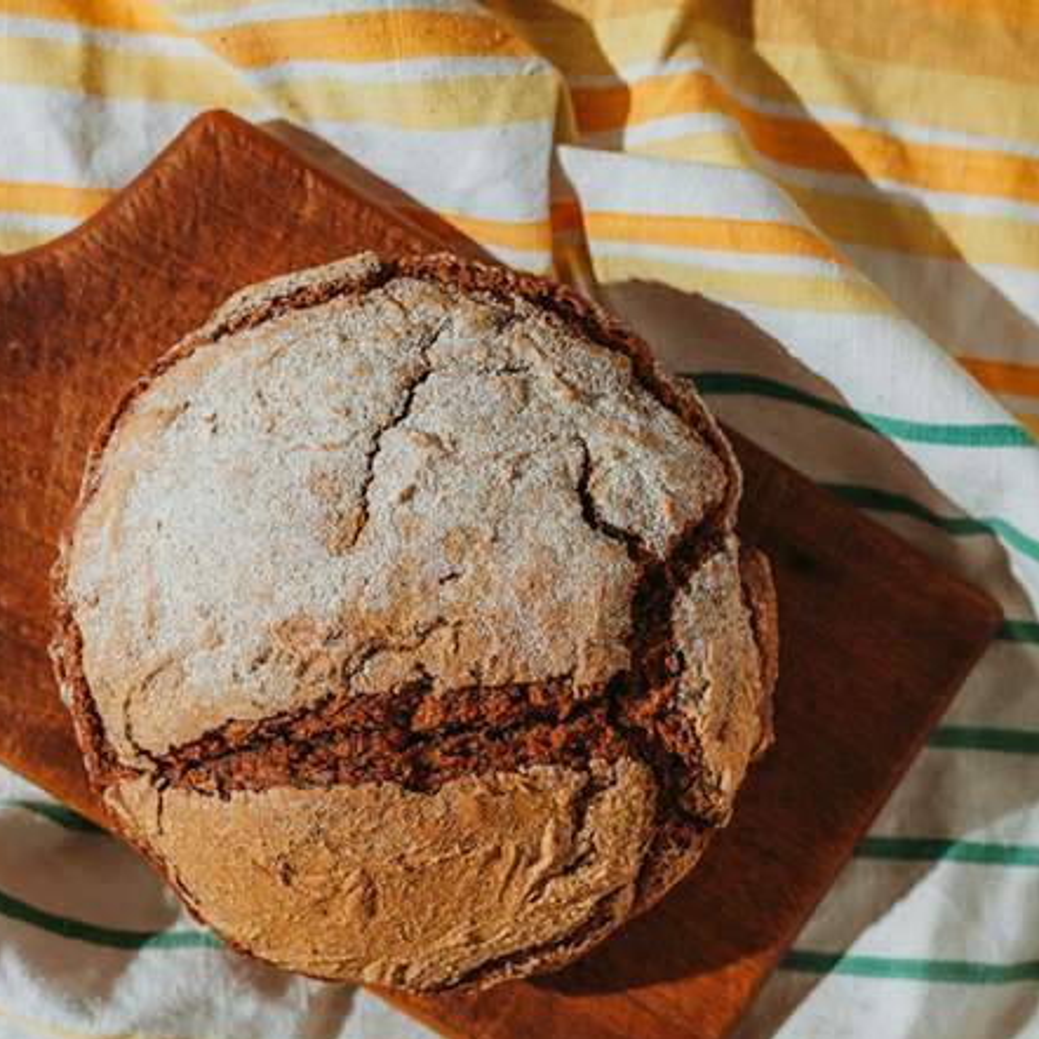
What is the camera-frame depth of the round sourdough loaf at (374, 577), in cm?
56.7
